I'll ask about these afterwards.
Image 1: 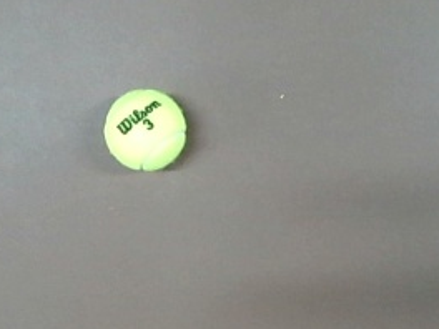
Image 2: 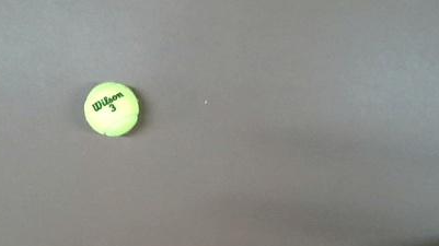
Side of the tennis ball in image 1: left.
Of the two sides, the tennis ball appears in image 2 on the left.
